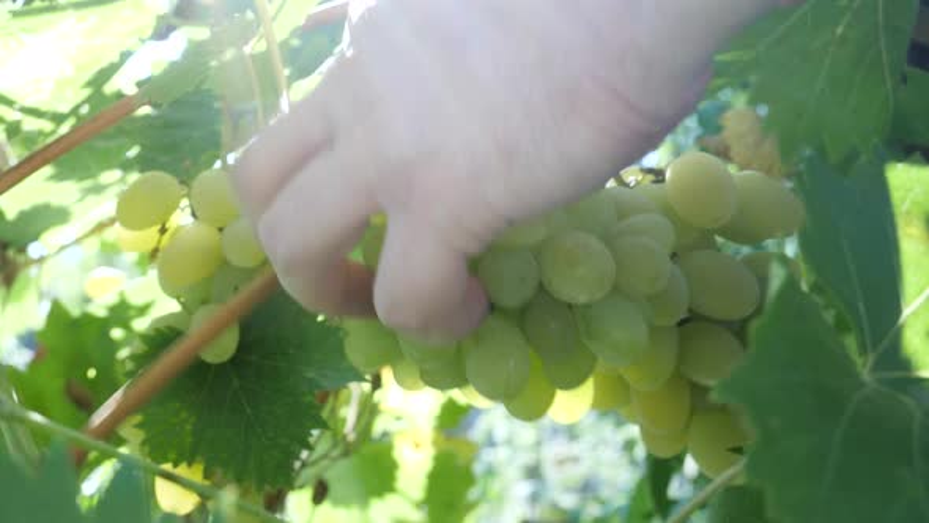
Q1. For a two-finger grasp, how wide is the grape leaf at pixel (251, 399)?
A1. Roughly 2.9 inches

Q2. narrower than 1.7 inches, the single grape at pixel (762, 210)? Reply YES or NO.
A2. YES

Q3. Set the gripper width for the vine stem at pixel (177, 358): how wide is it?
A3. Roughly 0.3 inches

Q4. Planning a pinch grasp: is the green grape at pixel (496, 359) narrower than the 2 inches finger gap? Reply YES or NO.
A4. YES

